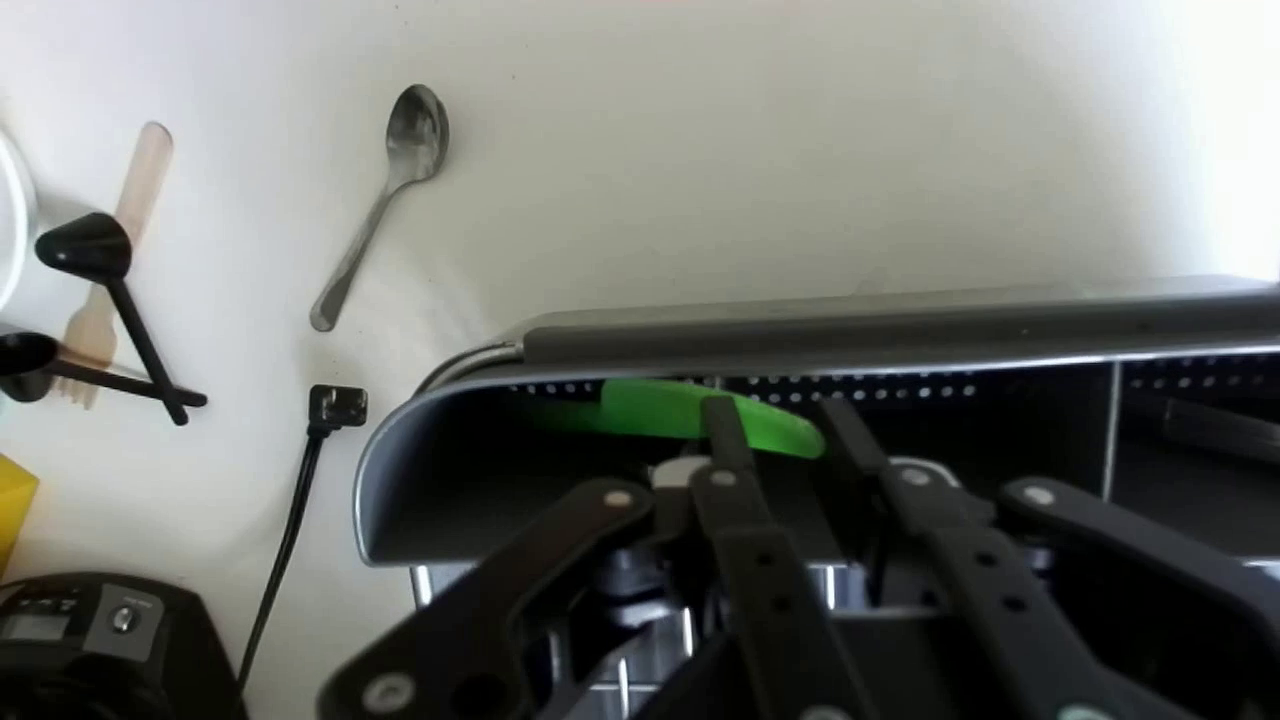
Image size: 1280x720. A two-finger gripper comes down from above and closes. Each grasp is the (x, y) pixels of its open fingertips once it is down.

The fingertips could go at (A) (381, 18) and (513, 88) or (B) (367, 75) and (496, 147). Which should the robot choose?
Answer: B

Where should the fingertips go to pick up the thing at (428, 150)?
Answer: [[376, 102], [470, 159]]

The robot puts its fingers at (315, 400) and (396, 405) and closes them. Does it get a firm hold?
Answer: Yes

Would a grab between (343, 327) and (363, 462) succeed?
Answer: Yes

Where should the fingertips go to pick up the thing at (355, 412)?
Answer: [[332, 345], [371, 448]]

